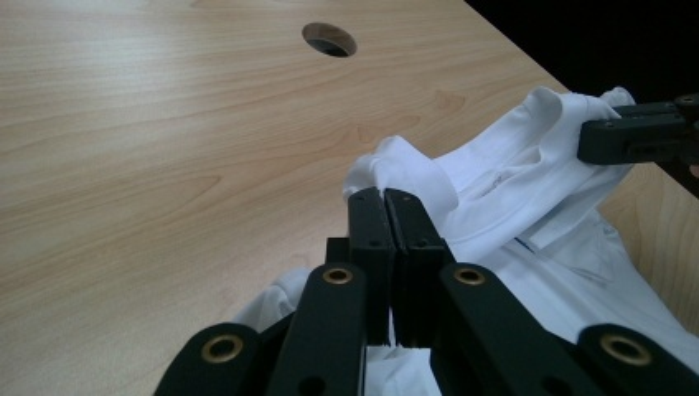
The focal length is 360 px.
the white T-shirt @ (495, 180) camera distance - 183 millimeters
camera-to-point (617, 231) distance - 277 millimeters
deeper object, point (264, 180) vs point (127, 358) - Point (264, 180)
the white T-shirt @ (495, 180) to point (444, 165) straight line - 27 millimeters
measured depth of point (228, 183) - 195 millimeters
